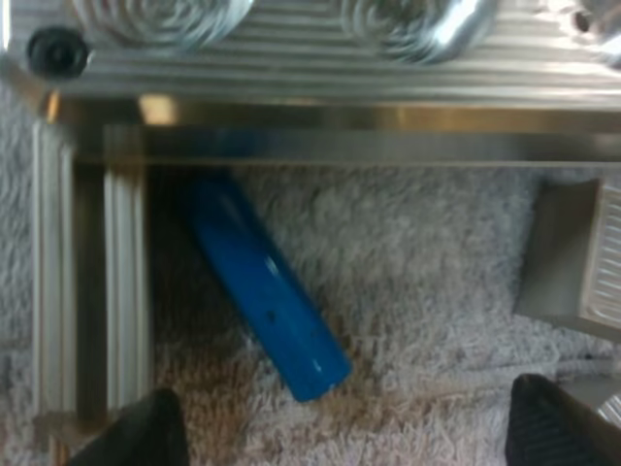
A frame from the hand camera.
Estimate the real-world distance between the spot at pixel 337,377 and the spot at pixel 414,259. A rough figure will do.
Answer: Looks like 5 cm.
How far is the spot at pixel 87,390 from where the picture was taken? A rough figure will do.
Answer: I'd estimate 13 cm.
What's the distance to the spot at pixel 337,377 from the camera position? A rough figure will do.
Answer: It's 15 cm away.
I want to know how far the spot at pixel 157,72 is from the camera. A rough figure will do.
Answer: Roughly 11 cm from the viewpoint.
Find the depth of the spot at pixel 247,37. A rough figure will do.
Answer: Looks like 12 cm.
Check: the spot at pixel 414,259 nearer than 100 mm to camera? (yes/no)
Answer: no
